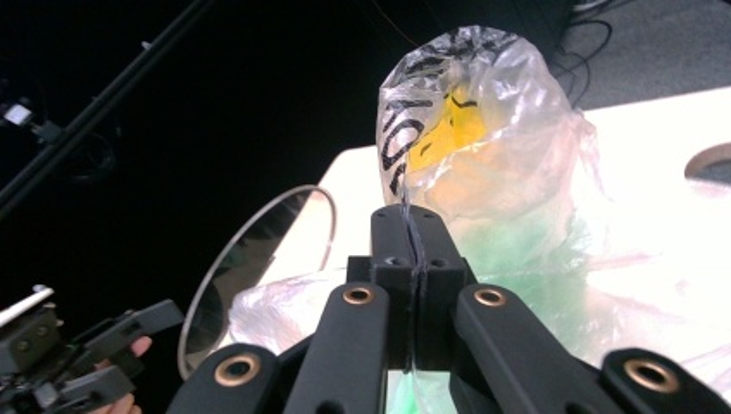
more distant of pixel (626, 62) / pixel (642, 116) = Pixel (626, 62).
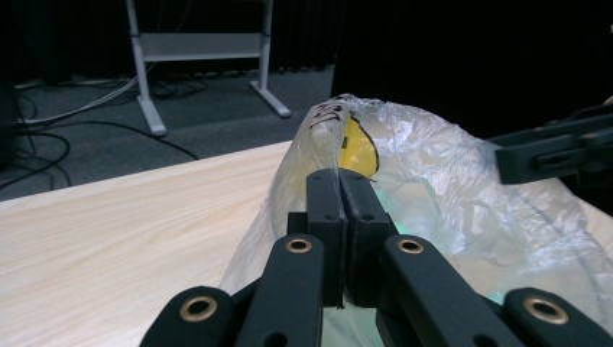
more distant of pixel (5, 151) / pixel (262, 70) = Pixel (262, 70).
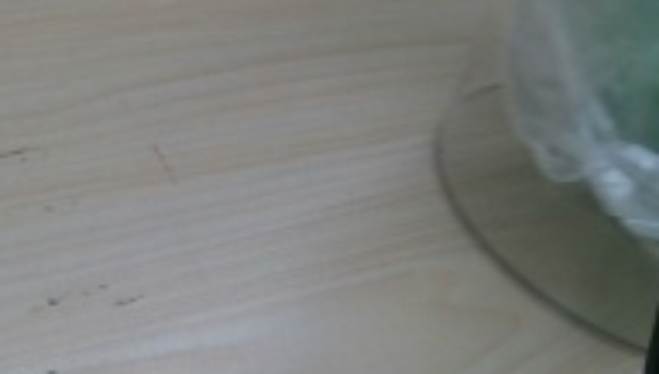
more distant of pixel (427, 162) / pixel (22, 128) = Pixel (427, 162).
